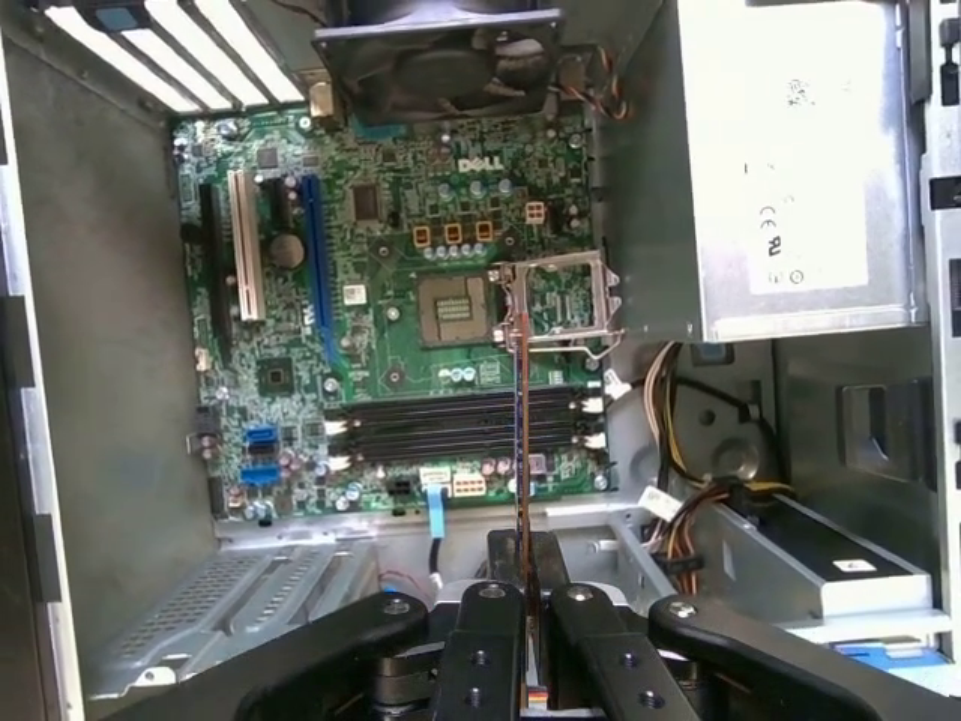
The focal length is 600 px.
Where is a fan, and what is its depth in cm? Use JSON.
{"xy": [445, 60], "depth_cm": 23.9}
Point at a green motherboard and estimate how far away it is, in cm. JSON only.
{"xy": [382, 232], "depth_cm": 35.2}
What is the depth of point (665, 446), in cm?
35.5
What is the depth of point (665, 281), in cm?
24.9
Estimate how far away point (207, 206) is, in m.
0.346
